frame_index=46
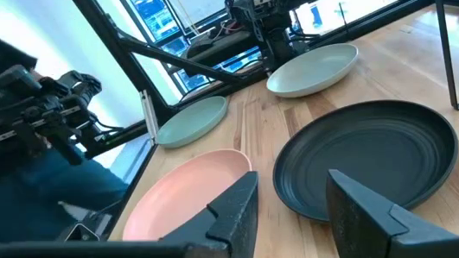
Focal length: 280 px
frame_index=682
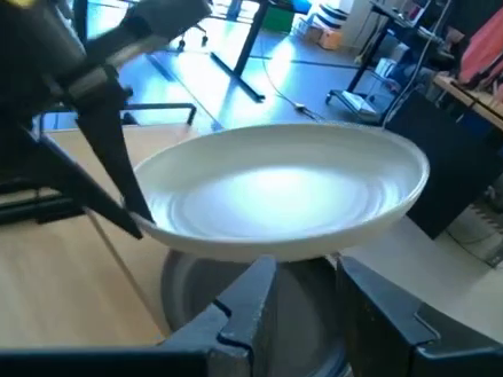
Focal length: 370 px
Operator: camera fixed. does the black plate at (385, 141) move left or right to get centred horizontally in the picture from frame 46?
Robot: left
